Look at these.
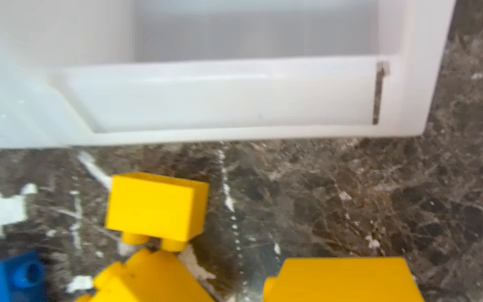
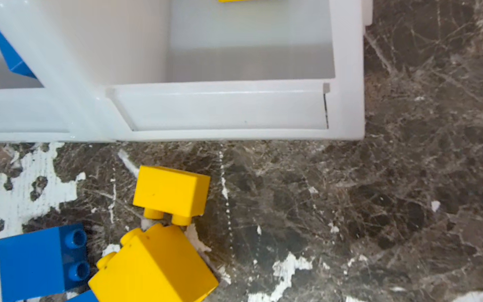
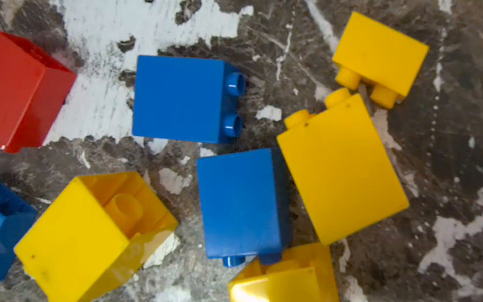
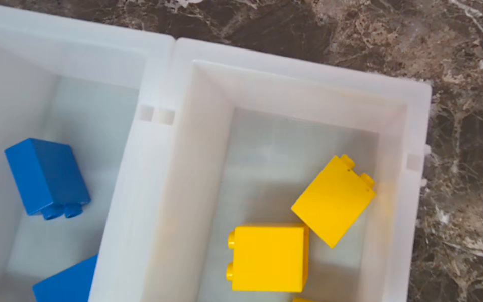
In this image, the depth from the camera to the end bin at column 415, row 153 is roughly 14 centimetres.
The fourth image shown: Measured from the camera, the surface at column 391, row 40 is 22 centimetres away.
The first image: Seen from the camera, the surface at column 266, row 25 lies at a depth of 14 centimetres.
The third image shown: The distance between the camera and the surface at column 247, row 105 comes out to 15 centimetres.
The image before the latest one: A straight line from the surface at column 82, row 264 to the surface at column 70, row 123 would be 7 centimetres long.
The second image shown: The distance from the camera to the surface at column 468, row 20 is 15 centimetres.
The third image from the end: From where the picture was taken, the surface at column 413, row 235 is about 15 centimetres away.
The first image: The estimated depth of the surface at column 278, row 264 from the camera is 14 centimetres.
